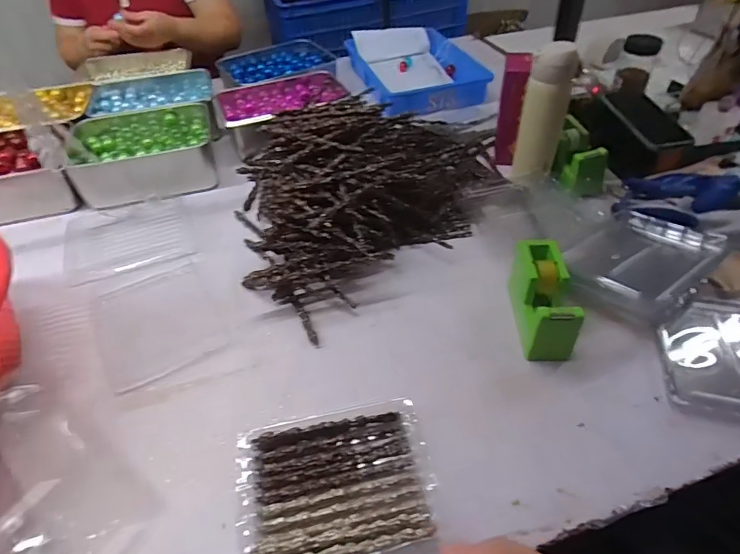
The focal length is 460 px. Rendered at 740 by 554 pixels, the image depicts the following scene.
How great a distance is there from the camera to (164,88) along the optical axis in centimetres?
99.4

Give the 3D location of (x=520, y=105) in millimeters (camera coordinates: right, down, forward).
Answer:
(233, -266, 724)

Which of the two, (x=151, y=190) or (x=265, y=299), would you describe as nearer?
(x=265, y=299)

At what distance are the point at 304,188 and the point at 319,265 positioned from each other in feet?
0.355

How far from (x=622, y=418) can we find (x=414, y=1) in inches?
56.84

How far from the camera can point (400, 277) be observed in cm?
64.9

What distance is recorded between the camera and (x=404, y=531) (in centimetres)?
40.0

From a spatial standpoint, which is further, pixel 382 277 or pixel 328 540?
pixel 382 277

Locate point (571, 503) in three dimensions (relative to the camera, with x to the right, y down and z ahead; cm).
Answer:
(18.3, 20.6, 42.3)

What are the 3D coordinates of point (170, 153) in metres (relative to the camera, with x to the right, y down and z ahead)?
(-0.342, -0.211, 0.792)

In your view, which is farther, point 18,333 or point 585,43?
point 585,43

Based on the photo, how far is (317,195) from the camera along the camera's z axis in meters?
0.616

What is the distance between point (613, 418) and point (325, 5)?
1344 millimetres

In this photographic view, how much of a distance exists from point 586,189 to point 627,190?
0.188 feet

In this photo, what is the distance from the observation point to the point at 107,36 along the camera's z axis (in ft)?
3.554

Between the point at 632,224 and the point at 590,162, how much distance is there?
10.9 cm

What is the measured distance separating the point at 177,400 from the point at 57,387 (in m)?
0.134

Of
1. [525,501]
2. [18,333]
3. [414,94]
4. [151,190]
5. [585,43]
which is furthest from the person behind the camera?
[585,43]

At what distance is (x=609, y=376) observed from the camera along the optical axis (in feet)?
1.670

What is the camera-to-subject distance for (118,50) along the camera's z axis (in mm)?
1108

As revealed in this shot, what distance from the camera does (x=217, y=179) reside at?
0.830 m

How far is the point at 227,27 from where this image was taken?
1199 millimetres

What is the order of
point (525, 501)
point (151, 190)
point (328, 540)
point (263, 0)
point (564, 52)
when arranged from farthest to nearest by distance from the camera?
point (263, 0)
point (151, 190)
point (564, 52)
point (525, 501)
point (328, 540)
